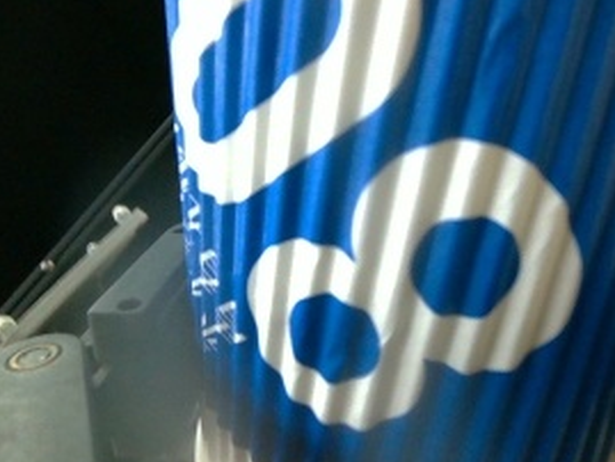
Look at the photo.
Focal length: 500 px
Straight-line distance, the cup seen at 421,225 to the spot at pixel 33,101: 127.4 cm.
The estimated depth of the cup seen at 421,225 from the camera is 4.6 cm.
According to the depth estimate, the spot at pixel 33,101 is 113.2 cm from the camera.
